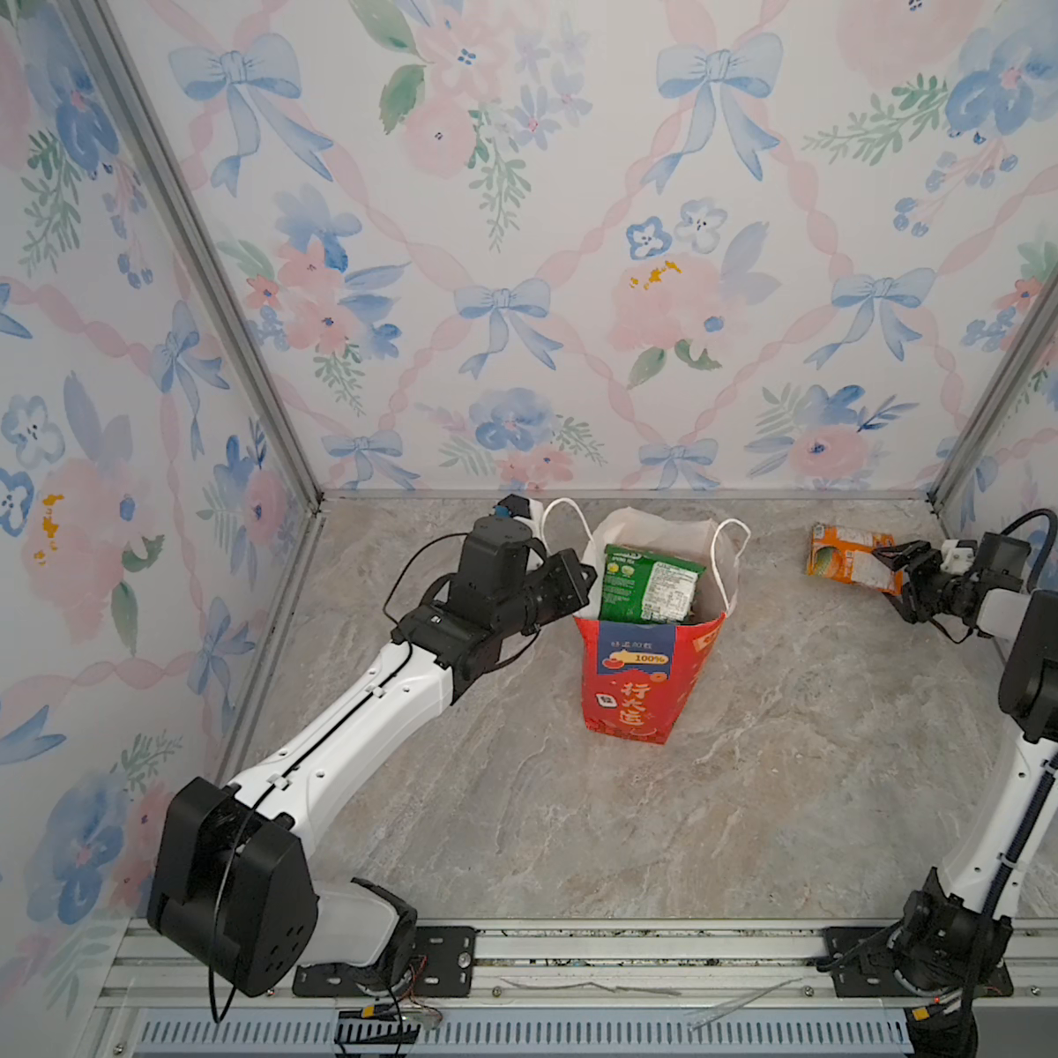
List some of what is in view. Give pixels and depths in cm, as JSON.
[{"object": "aluminium base rail", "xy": [546, 989], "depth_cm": 74.0}]
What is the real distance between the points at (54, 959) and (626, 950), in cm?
59.8
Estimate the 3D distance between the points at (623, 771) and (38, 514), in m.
0.718
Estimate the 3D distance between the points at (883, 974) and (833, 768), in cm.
24.5
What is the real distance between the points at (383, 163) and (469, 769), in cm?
79.8
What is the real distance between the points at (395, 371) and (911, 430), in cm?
89.0
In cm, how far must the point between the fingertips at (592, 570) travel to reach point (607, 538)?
7.0
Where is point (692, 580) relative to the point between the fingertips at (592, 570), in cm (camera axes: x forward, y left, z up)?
-1.0, -12.1, -1.2
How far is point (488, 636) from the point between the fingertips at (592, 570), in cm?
23.6
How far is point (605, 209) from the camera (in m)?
0.890
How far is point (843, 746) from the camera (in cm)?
92.9
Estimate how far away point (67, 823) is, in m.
0.672
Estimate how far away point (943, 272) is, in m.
0.947
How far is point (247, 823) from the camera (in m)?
0.419
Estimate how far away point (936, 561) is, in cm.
98.6
